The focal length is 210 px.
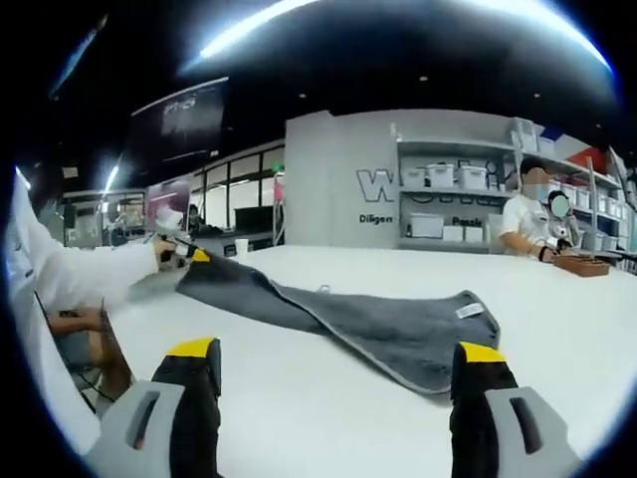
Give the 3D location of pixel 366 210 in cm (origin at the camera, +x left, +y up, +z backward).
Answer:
(-51.7, 52.0, -287.7)

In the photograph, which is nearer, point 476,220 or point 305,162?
point 476,220

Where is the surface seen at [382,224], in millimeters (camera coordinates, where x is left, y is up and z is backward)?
(-728, 322, -2823)

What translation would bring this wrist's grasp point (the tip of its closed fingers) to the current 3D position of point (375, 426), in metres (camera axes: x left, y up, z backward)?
(-0.030, -0.106, -0.008)

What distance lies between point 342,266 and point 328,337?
49.5cm

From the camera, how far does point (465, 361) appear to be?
7.4 centimetres

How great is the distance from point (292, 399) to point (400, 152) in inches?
111.62

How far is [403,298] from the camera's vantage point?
1.489 ft

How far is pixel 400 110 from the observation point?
2498 mm

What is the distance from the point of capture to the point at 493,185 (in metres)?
2.158

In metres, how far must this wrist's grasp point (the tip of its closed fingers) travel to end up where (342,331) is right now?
0.188

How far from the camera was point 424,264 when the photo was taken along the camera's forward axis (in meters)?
0.794

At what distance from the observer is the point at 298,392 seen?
18.5cm

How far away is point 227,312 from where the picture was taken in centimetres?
37.9

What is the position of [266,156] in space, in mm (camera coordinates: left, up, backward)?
(1335, 1922, -4011)

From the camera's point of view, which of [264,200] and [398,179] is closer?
[398,179]

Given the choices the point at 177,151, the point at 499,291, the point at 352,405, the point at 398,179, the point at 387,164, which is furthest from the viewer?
the point at 387,164

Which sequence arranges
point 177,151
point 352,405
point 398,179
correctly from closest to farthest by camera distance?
point 352,405 → point 177,151 → point 398,179

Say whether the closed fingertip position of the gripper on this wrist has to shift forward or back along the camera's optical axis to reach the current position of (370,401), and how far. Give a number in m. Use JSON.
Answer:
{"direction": "forward", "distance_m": 0.042}

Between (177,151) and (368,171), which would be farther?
(368,171)

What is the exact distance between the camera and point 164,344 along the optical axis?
0.230 m

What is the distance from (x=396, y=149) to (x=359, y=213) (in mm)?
1106

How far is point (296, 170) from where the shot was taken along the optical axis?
3.043m

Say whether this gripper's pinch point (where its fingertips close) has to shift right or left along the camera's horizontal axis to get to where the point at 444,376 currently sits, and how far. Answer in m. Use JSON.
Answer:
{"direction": "right", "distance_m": 0.118}

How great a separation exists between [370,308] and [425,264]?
0.521 meters

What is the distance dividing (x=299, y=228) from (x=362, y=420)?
307.8 centimetres

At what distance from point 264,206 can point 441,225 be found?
308.2cm
